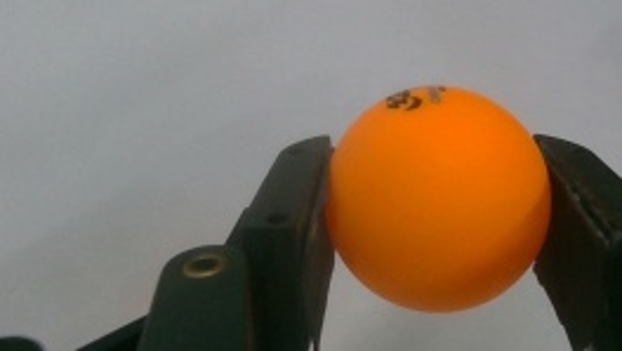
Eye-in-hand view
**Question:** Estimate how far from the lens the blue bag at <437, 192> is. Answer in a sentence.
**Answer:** I'd need a view that shows the blue bag, and this one doesn't.

